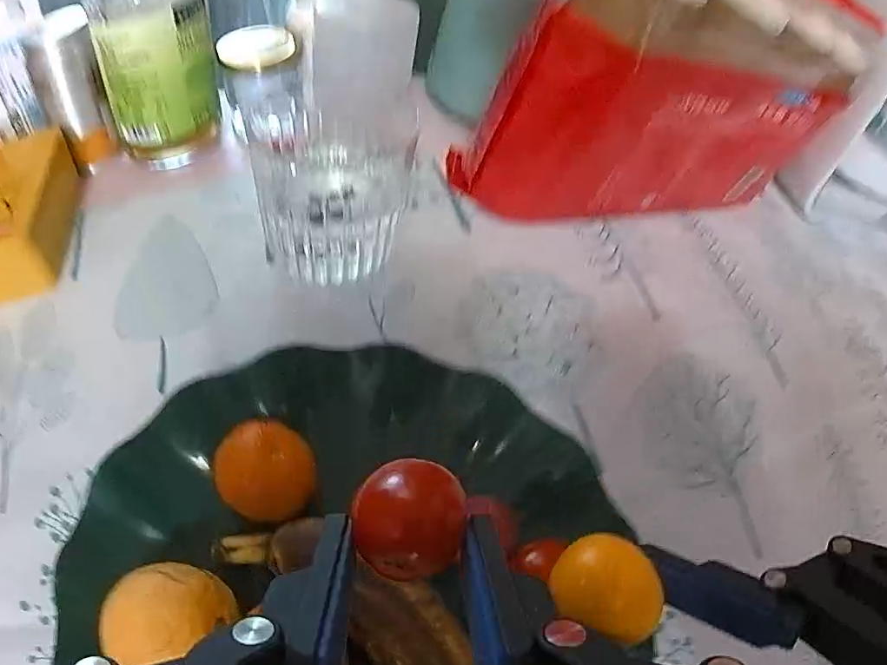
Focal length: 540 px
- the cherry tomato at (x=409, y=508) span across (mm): 25
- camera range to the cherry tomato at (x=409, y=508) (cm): 11.2
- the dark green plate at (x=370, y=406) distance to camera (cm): 23.1
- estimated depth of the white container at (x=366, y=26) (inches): 9.6
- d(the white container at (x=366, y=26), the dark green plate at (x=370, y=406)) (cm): 21.0
